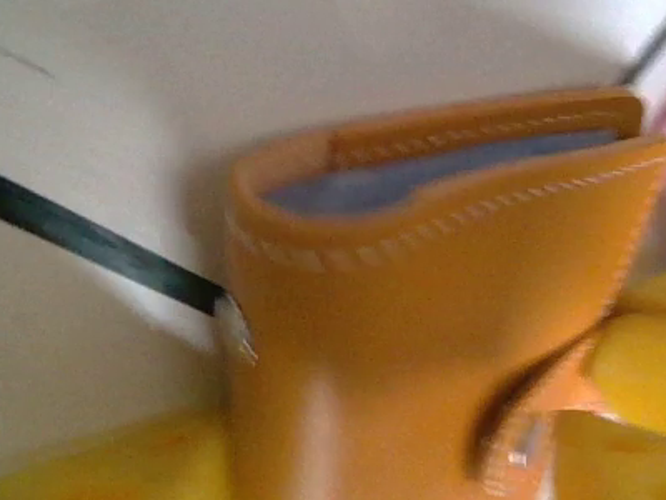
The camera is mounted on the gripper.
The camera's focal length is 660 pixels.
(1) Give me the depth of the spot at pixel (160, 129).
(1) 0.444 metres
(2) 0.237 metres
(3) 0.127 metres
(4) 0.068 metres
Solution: 4
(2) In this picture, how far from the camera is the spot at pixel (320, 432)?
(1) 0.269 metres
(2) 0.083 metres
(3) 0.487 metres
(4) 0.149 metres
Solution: 2
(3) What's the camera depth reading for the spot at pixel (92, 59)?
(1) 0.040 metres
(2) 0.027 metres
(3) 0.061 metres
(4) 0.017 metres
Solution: 3
